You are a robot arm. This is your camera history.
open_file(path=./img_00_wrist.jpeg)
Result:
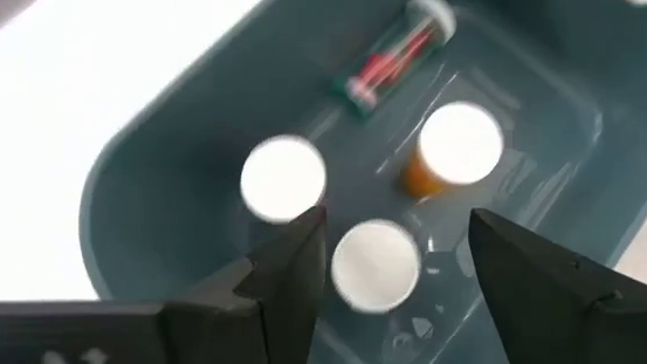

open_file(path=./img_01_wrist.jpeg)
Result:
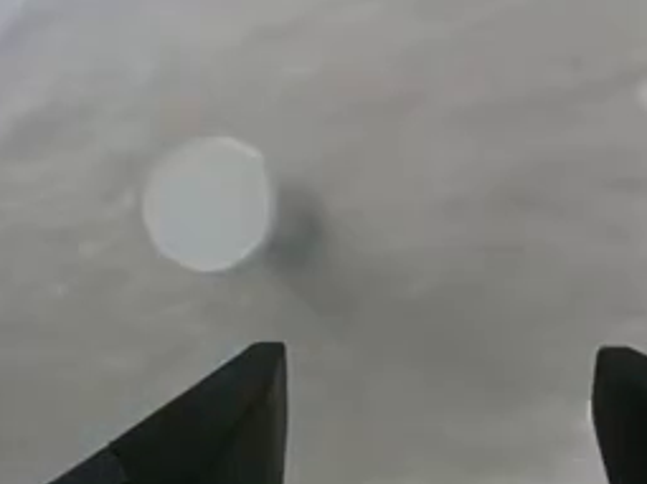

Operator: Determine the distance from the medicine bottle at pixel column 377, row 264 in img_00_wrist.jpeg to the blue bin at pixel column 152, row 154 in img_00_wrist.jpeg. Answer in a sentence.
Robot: The medicine bottle at pixel column 377, row 264 in img_00_wrist.jpeg and the blue bin at pixel column 152, row 154 in img_00_wrist.jpeg are 74 mm apart.
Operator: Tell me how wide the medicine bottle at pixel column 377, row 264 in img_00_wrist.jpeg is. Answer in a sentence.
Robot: From the image, the width of the medicine bottle at pixel column 377, row 264 in img_00_wrist.jpeg is estimated at 27 mm.
